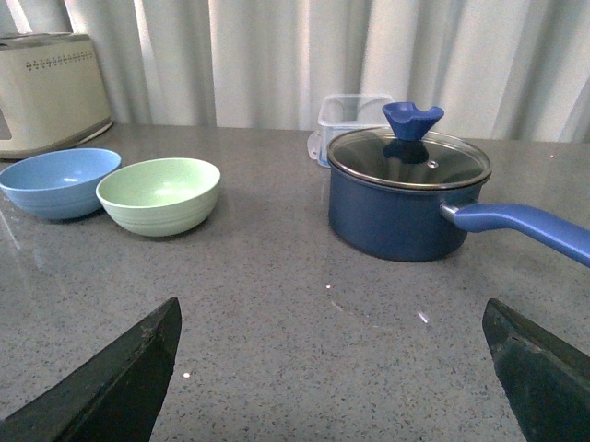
When you look at this picture and think about how far things are from the camera, which would you say is nearer, the point at (237, 326) or the point at (139, 75)?
The point at (237, 326)
When you look at this picture and think about how far things are from the camera, which would you say is nearer, the point at (156, 226) or the point at (226, 302)?
The point at (226, 302)
How long would a straight line from the point at (237, 326) to the point at (459, 262) be in millimeters?
234 millimetres
